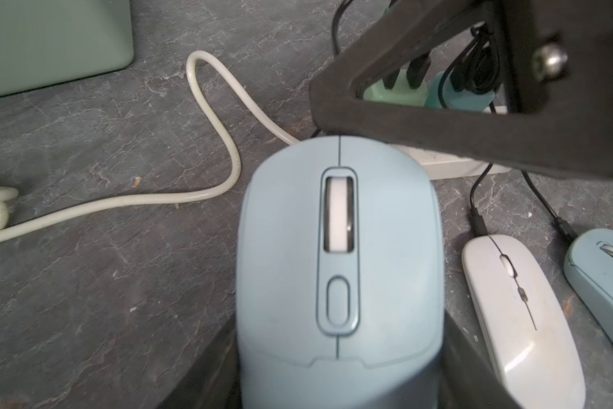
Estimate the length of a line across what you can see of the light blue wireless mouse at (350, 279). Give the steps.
True span: about 5.5 cm
Opposite edges: (236, 279), (443, 279)
Span in the image = 443 - 236 = 207 px
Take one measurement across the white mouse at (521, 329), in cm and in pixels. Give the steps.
True span: about 5.5 cm
Opposite edges: (486, 342), (563, 315)
Span in the image = sqrt((563 - 486)^2 + (342 - 315)^2) = 82 px
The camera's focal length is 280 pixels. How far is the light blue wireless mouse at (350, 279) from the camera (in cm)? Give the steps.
Depth = focal length * true span / span in the image = 280 * 5.5 / 207 = 7.4 cm
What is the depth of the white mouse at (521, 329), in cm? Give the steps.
Depth = focal length * true span / span in the image = 280 * 5.5 / 82 = 18.8 cm
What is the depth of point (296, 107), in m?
0.264
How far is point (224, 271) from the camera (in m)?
0.197
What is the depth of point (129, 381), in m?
0.166
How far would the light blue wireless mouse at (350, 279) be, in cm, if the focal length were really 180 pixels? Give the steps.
Depth = focal length * true span / span in the image = 180 * 5.5 / 207 = 4.8 cm
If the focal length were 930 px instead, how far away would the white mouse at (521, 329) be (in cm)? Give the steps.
Depth = focal length * true span / span in the image = 930 * 5.5 / 82 = 62.4 cm
